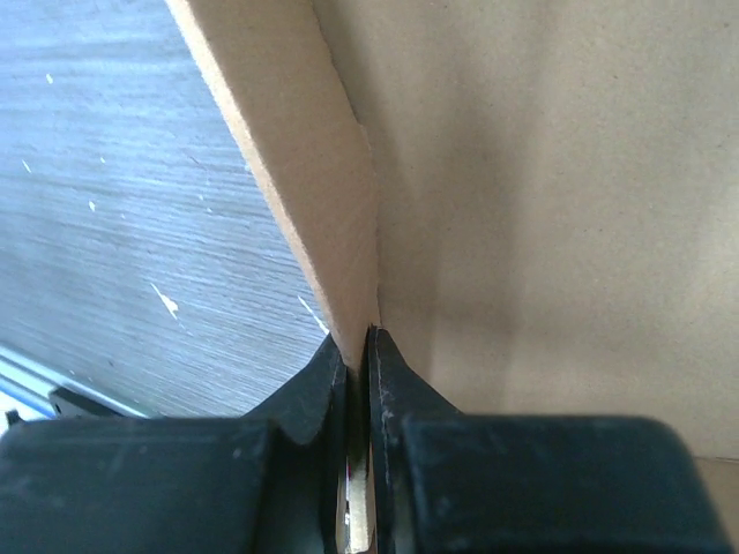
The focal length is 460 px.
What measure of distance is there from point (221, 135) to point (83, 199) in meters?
0.119

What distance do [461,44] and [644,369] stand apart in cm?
11.8

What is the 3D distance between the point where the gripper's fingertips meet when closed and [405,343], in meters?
0.042

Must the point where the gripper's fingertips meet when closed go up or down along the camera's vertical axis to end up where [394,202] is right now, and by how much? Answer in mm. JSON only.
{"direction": "up", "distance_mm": 46}

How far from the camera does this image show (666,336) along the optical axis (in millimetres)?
138

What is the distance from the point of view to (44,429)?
1.35 inches

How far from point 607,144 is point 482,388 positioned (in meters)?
0.099

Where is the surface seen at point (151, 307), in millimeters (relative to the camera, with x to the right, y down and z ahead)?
(-124, 15, 266)

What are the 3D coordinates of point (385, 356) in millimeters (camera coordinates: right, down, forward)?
(6, 19, 115)

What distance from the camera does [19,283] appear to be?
33.7cm

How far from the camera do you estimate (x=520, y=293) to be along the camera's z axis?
15.5 centimetres

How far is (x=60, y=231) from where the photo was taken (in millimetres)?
279

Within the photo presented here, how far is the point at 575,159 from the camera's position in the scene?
0.128 m

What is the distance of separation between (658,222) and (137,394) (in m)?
0.328

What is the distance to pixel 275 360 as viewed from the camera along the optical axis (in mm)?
232

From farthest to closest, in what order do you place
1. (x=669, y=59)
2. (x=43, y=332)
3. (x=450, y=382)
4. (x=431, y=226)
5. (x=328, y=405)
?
(x=43, y=332) > (x=450, y=382) > (x=431, y=226) > (x=669, y=59) > (x=328, y=405)

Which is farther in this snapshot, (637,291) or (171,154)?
(171,154)

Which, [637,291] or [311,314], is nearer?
[637,291]

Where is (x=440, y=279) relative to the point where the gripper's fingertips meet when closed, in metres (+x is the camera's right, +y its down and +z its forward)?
(0.030, -0.019, 0.017)

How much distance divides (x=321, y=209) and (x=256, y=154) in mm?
27

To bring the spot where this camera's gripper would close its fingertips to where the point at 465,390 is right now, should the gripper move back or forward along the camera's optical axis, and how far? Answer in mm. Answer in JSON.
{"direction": "forward", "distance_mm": 34}

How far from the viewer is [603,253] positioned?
0.445 ft

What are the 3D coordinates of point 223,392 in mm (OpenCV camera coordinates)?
(-83, 66, 268)

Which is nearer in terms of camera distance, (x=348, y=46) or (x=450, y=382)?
(x=348, y=46)

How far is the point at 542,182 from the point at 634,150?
0.98 inches

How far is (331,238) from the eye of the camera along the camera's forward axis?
0.380 ft

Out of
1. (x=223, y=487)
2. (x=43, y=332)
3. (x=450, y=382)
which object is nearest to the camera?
(x=223, y=487)
